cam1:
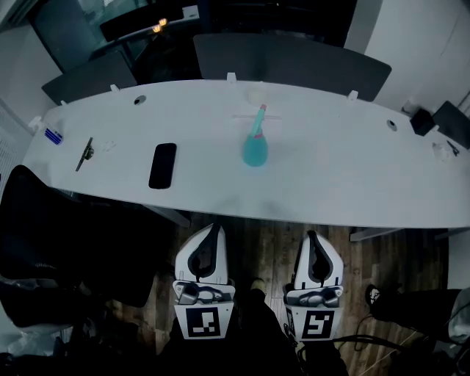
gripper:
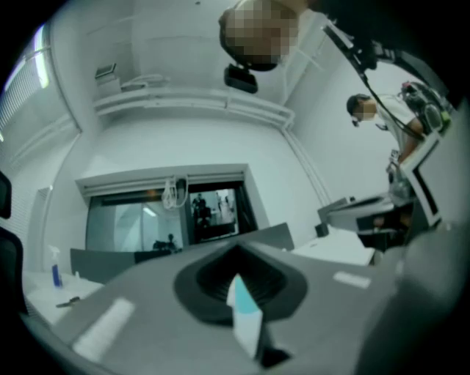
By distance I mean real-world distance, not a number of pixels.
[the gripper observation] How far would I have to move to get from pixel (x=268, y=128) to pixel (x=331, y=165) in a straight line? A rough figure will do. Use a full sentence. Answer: A straight line from pixel (x=268, y=128) to pixel (x=331, y=165) would be 1.4 m long.
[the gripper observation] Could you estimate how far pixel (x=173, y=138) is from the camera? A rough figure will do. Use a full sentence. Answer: The photo places pixel (x=173, y=138) at a depth of 1.2 m.
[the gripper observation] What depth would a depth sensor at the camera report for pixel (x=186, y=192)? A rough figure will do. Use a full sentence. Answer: Pixel (x=186, y=192) appears at a camera distance of 1.2 m.
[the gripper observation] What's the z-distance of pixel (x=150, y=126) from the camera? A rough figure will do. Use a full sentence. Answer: In camera coordinates, pixel (x=150, y=126) has a depth of 1.2 m.
